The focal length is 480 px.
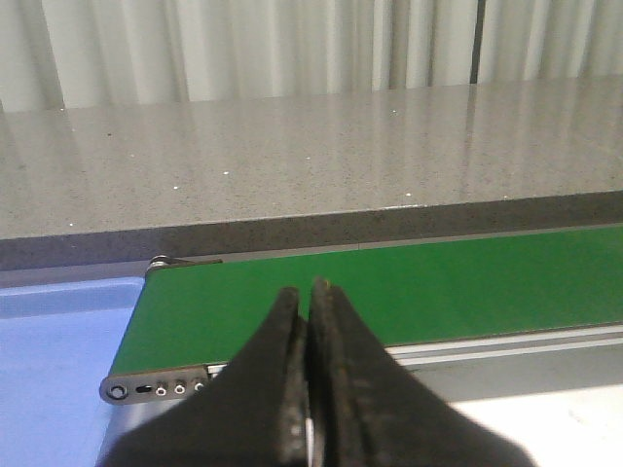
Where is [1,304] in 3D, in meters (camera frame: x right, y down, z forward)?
(-0.354, 0.105, 0.547)

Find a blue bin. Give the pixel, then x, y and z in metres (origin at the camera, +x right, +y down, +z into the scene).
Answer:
(49, 341), at (-0.280, 0.137, 0.513)

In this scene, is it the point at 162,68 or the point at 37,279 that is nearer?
the point at 37,279

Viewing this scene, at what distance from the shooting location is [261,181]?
0.648m

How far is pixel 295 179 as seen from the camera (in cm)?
64.9

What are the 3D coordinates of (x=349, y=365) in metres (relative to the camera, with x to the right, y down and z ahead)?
(0.006, 0.026, 0.080)

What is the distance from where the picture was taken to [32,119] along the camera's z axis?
1.033 metres

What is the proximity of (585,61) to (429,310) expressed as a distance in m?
1.003

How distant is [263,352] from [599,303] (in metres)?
0.420

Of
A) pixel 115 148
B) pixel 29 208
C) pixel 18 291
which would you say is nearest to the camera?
pixel 18 291

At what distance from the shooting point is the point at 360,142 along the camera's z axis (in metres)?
0.786

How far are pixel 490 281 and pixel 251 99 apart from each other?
80.3 centimetres

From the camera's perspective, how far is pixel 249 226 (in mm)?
545

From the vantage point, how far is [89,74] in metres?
1.054

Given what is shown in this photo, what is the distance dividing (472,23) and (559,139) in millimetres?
440

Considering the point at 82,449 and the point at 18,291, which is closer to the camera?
the point at 82,449

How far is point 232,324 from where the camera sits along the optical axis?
0.415 m

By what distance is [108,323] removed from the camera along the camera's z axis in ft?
1.742
